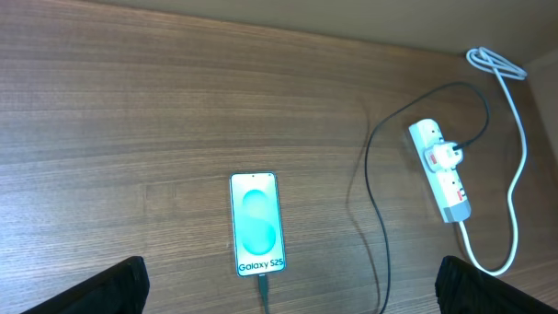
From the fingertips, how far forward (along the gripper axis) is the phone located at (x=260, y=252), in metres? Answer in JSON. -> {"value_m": 0.257}
